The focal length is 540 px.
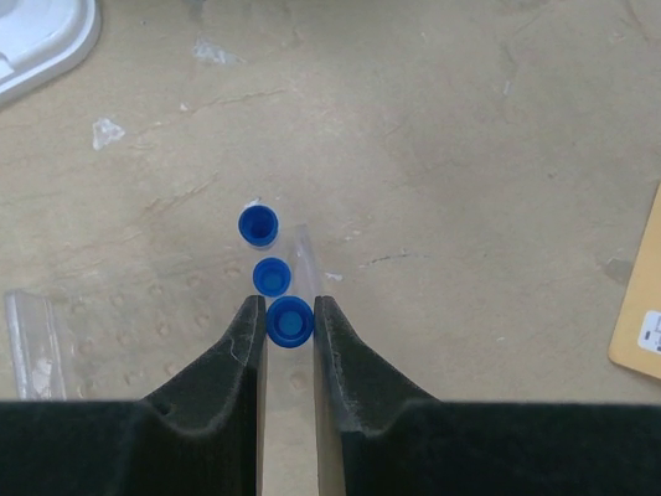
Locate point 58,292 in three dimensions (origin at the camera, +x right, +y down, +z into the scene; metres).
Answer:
(-0.132, 0.021, 0.252)

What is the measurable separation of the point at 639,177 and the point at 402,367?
0.534ft

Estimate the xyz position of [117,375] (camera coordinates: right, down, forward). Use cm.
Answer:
(-10.1, 6.0, 24.7)

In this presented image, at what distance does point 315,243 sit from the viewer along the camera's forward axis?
0.884 ft

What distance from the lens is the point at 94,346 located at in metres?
0.249

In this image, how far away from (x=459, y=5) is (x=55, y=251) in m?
0.253

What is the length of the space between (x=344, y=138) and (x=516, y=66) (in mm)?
105

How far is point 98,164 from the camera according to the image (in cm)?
26.7

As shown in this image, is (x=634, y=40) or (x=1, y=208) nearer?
(x=1, y=208)

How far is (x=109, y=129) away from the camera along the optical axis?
27.1cm

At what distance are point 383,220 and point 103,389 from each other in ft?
0.520

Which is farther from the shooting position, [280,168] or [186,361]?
[280,168]

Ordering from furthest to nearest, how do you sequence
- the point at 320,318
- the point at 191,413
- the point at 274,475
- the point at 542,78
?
the point at 542,78, the point at 274,475, the point at 320,318, the point at 191,413

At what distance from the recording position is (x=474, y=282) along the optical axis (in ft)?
0.898

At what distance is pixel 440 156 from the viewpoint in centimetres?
28.5

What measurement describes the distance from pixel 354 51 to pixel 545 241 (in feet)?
0.465

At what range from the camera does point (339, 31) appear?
295 millimetres

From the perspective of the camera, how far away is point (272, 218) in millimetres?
180

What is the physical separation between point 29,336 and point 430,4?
273 millimetres

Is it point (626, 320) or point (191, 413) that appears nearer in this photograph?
point (191, 413)

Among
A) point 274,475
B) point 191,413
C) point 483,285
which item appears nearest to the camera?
point 191,413

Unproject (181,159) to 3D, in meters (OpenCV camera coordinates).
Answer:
(-0.076, -0.045, 0.272)

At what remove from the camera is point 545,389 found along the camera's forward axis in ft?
0.874
